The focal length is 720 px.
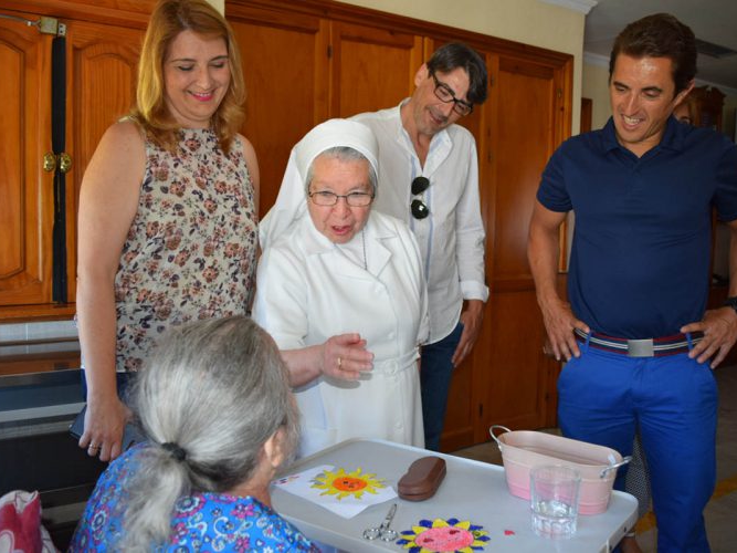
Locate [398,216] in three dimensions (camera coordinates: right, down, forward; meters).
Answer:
(0.10, -0.21, 2.47)

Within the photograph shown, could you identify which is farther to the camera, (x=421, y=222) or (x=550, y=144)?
(x=550, y=144)

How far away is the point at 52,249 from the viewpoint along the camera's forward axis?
8.50 ft

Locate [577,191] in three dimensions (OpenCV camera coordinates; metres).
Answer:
(0.59, -0.24, 2.04)

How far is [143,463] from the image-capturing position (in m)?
0.96

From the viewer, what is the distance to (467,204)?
8.83 ft

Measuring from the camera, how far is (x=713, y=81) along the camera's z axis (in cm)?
763

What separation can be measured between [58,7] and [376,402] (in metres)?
1.81

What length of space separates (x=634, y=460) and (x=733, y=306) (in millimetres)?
525

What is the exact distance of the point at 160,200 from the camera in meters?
1.71

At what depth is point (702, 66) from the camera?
22.8ft

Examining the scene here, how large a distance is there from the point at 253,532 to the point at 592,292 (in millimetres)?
1336

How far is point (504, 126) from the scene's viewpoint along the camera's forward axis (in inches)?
174

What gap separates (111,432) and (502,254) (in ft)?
10.6

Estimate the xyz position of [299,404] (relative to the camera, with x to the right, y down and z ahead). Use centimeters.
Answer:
(-17, 32, 182)

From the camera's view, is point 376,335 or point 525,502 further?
point 376,335

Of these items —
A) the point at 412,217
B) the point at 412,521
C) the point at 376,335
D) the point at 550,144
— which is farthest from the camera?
the point at 550,144

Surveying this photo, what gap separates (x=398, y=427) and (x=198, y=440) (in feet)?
3.10

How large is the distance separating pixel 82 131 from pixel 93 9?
428mm

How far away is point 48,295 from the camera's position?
260 centimetres

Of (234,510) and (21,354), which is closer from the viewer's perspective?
(234,510)

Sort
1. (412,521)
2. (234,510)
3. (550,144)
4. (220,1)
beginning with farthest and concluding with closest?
(550,144)
(220,1)
(412,521)
(234,510)

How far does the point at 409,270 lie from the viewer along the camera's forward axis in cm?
196
